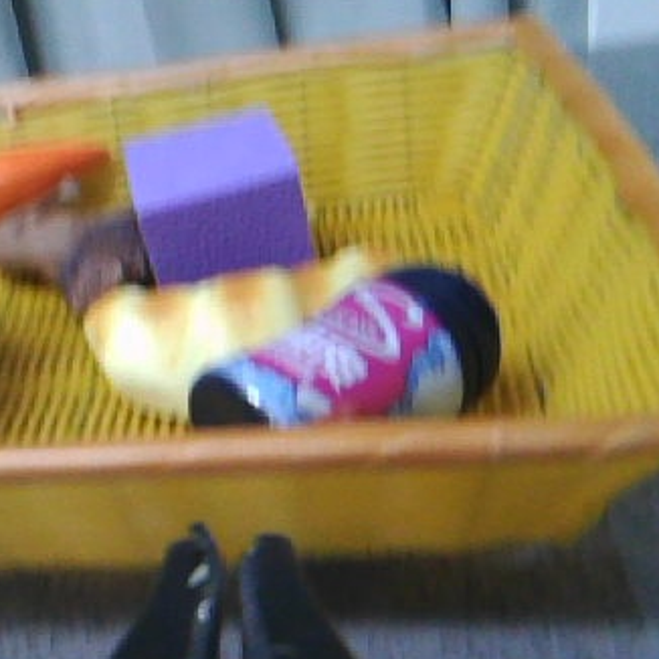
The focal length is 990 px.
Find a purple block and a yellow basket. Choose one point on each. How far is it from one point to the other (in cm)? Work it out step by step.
Purple block: pixel (217, 193), depth ≈ 34.3 cm
Yellow basket: pixel (467, 148), depth ≈ 42.3 cm
Gap in the image plane ≈ 11.1 cm
Depth gap = 42.3 - 34.3 = 8.0 cm
Straight-line distance = √(gap in the image plane² + depth gap²) = √(11.1² + 8.0²) = 13.7 cm
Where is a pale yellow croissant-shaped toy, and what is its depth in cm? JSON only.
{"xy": [154, 338], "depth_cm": 31.4}
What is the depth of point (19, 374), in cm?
37.0
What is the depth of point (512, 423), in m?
0.20
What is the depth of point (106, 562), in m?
0.27
